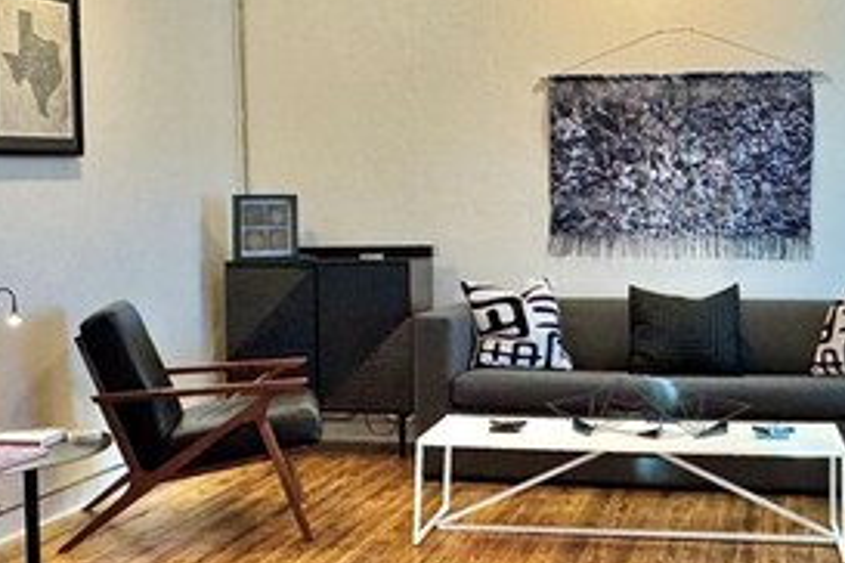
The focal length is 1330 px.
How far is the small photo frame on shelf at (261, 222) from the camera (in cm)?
628.9
